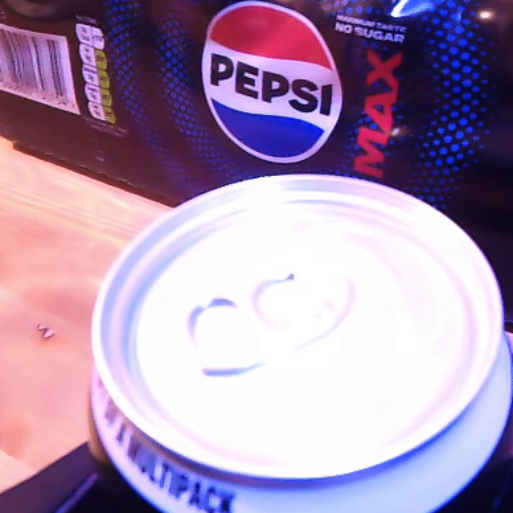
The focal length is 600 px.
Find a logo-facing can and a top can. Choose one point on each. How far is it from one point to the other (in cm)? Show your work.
Logo-facing can: at (307, 423), depth ≈ 6.9 cm
Top can: at (298, 325), depth ≈ 8.0 cm
Difference across the image ≈ 1.1 cm
Depth difference = 8.0 − 6.9 = 1.1 cm
Total distance = √(difference across the image² + depth difference²) = √(1.1² + 1.1²) = 1.6 cm
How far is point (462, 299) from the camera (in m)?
0.081
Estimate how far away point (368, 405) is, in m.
0.070
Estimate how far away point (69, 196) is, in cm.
29.6
